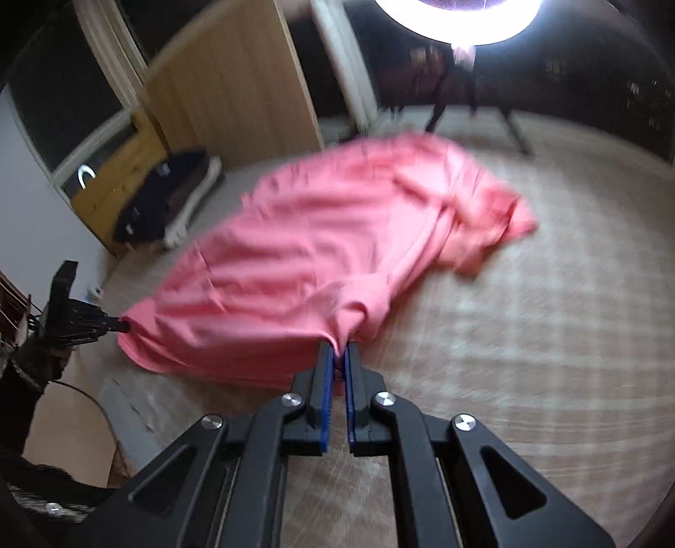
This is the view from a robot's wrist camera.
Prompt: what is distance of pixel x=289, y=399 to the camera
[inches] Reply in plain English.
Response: Looking through the camera, pixel x=289, y=399 is about 3.1 in away.

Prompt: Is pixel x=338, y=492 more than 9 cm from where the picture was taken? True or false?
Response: True

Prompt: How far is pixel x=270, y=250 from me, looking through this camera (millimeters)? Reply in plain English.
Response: Relative to the camera, pixel x=270, y=250 sits at a depth of 273 mm.

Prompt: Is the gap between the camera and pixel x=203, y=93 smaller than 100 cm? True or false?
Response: True

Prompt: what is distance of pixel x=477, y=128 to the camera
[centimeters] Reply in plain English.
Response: Pixel x=477, y=128 sits 38.0 cm from the camera.

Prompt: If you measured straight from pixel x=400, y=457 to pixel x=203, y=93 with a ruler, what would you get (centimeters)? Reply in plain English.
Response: The straight-line distance between pixel x=400, y=457 and pixel x=203, y=93 is 72.4 cm.

